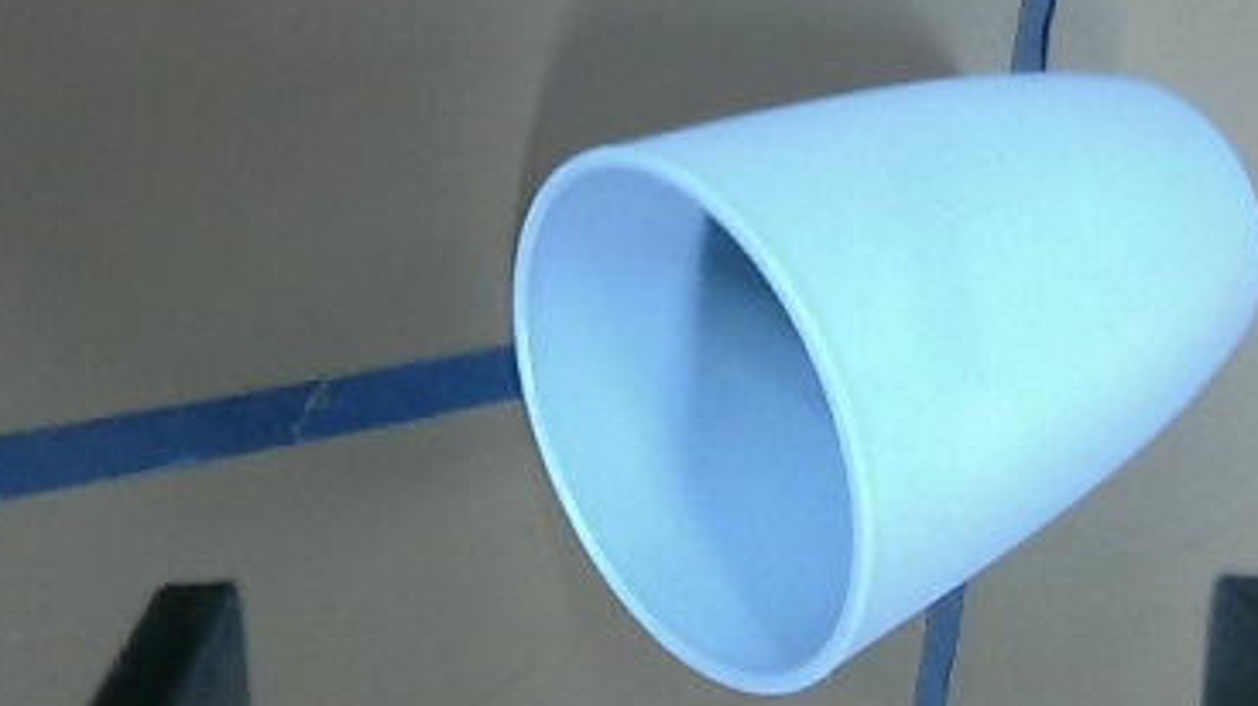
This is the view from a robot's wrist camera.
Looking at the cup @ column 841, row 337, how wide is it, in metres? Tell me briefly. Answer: A gripper closing on the cup @ column 841, row 337 needs an opening of about 0.072 metres.
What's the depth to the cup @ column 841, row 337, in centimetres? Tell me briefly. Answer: The cup @ column 841, row 337 is at a depth of 20.2 centimetres.
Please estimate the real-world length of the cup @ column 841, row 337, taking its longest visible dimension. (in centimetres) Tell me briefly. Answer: A ruler laid along the cup @ column 841, row 337 would read about 12.0 centimetres.
